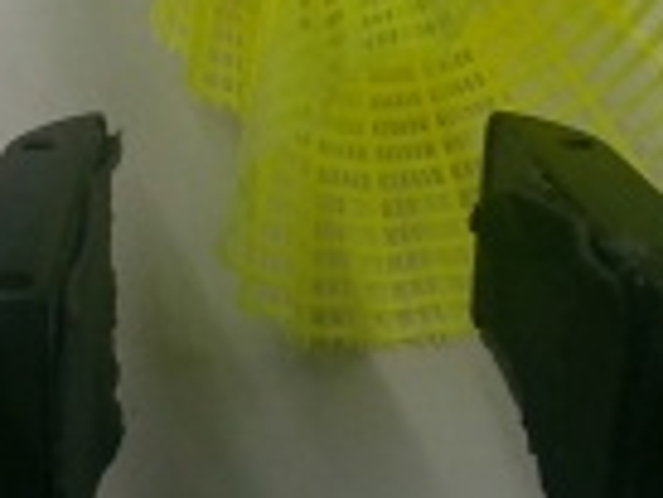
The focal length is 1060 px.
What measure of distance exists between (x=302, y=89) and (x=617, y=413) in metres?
0.050

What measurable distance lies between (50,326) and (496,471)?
2.74 inches

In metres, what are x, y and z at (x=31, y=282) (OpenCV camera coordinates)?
(-0.020, 0.002, 0.069)

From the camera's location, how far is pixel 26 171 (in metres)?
0.083

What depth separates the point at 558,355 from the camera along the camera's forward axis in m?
0.084

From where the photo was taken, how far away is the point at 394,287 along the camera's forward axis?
0.416 ft

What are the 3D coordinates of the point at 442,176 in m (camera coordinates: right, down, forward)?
(0.011, -0.008, 0.113)

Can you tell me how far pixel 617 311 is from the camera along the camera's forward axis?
0.075 m

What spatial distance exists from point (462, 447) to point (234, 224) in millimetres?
36

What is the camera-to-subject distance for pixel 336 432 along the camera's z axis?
0.397 ft

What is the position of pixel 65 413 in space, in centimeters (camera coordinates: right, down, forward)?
(-1.8, 1.1, 7.0)

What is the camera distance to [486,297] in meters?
0.098

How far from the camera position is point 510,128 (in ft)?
0.309

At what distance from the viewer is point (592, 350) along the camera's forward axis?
3.09 inches

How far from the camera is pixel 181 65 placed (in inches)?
5.27

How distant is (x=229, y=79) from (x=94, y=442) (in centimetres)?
6.2

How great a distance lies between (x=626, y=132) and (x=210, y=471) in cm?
6.2

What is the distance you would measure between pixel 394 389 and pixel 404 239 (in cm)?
1.7
